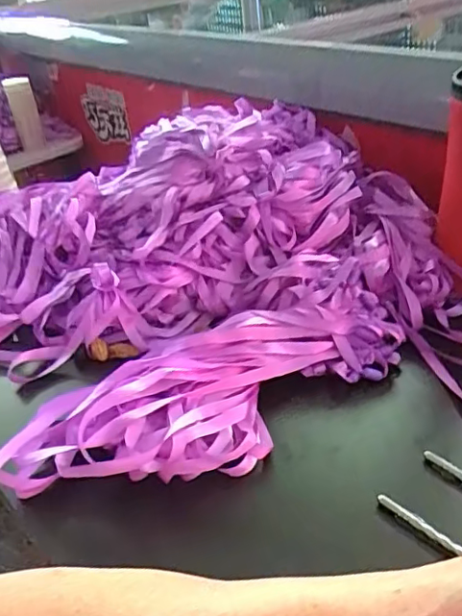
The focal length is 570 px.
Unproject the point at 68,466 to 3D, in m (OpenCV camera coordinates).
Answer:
(-0.107, 0.105, 0.371)

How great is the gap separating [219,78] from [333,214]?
62.3cm

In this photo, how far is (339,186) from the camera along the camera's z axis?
555mm

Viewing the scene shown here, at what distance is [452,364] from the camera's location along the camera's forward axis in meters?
0.446

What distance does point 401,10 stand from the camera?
1.148m

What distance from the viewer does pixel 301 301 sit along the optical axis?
1.564 feet

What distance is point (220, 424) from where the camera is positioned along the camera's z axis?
37.7cm

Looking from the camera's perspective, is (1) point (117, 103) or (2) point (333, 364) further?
(1) point (117, 103)

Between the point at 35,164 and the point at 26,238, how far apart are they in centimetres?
81.1

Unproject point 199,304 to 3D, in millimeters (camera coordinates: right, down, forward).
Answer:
(-29, -3, 529)

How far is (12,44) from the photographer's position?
147.3 centimetres

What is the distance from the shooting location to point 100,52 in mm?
1276

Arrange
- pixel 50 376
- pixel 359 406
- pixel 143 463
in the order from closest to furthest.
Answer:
pixel 143 463 → pixel 359 406 → pixel 50 376

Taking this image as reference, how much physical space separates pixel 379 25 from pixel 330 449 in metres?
1.007

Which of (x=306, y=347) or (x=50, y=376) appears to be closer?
(x=306, y=347)

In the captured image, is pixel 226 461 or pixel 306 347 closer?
pixel 226 461

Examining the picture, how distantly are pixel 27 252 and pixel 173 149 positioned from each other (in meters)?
0.182

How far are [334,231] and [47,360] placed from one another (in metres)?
0.284

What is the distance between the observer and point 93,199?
0.612 metres

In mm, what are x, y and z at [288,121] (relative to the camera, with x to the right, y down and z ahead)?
(71, -225, 713)

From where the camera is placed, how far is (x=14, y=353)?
516mm

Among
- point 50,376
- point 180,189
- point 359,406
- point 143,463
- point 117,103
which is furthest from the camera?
point 117,103

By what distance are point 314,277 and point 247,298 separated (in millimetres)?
63
